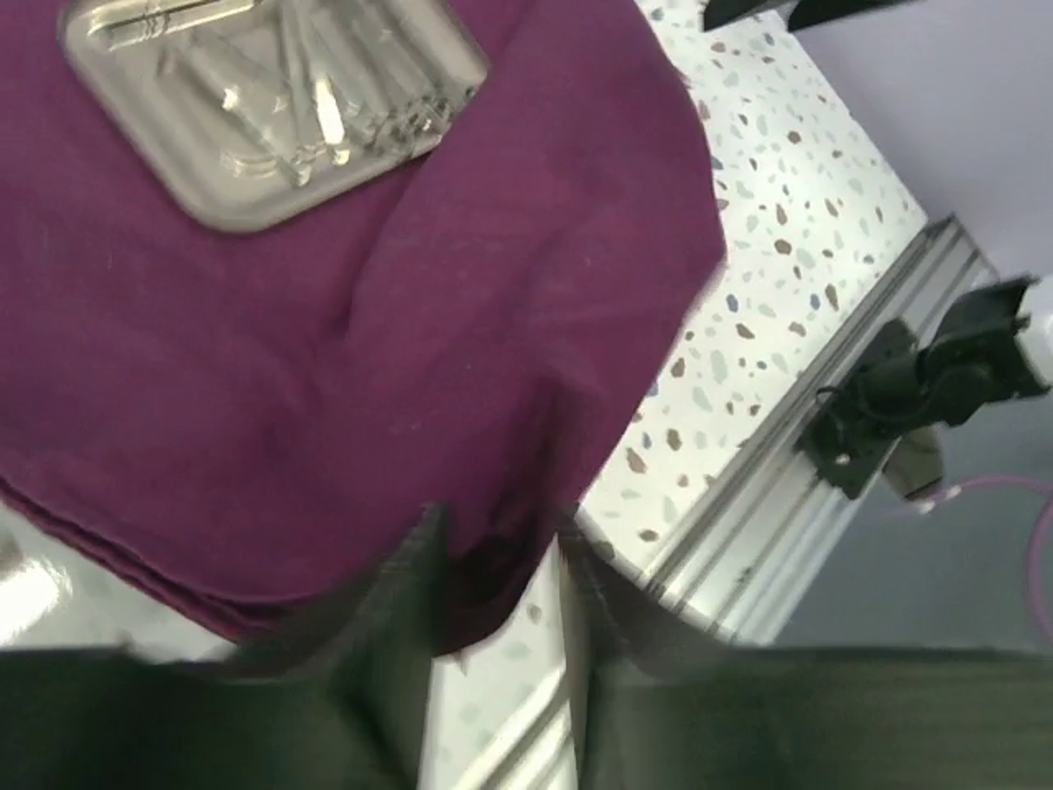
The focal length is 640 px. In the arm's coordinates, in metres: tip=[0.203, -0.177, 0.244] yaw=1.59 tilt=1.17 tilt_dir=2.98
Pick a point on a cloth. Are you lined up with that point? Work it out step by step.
Cloth: at (236, 412)
Spot straight below the gripper: (354, 551)
Error right in the picture ~ -0.067 m
Error up in the picture ~ 0.072 m
Picture right, in the arm's axes = (cos(yaw), sin(yaw)) = (cos(1.59), sin(1.59)) = (-0.019, 1.000)
Picture up, in the arm's axes = (-sin(yaw), cos(yaw)) = (-1.000, -0.019)
Move = error right * picture right + error up * picture up = -0.067 * (-0.019, 1.000) + 0.072 * (-1.000, -0.019) = (-0.071, -0.068) m
New position = tip + move = (0.203, -0.177) + (-0.071, -0.068) = (0.132, -0.245) m
Length of the move = sqrt((-0.071)**2 + (-0.068)**2) = 0.098 m
Lined up (within 0.02 m)? 0.098 >= 0.02, so no
